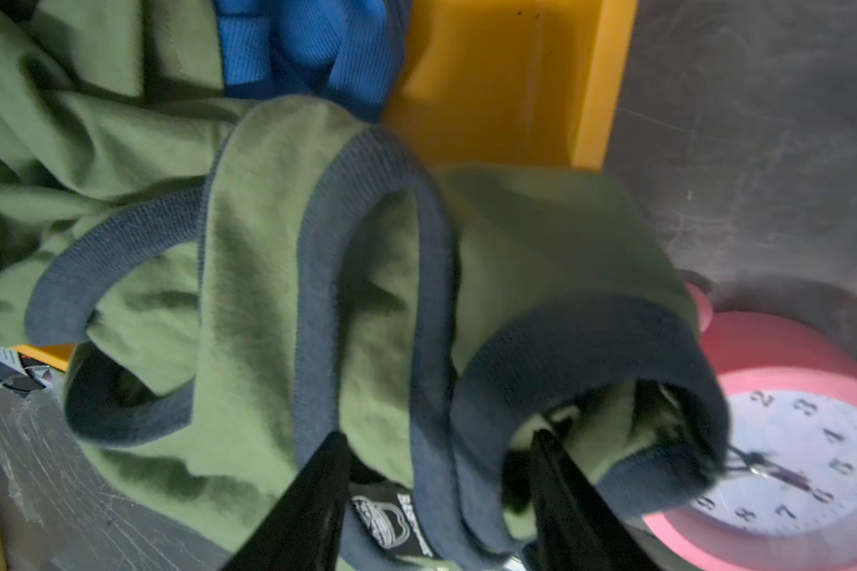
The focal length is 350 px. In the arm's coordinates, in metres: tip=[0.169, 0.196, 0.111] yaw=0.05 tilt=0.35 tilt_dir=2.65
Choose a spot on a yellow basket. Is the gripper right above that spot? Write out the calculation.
Yellow basket: pixel (508, 88)
Where the gripper would land: (489, 295)
Offset right in the picture ~ 0.004 m
Offset up in the picture ~ 0.097 m
Picture right, in the arm's axes = (cos(yaw), sin(yaw)) = (cos(0.05), sin(0.05)) = (0.999, 0.050)
Picture up, in the arm's axes = (-sin(yaw), cos(yaw)) = (-0.050, 0.999)
Move = offset right * picture right + offset up * picture up = 0.004 * (0.999, 0.050) + 0.097 * (-0.050, 0.999) = (-0.001, 0.097) m
Target = tip + move = (0.169, 0.196) + (-0.001, 0.097) = (0.168, 0.293) m
Length of the move = sqrt((-0.001)**2 + 0.097**2) = 0.097 m
Lined up (within 0.02 m)? 0.097 >= 0.02, so no
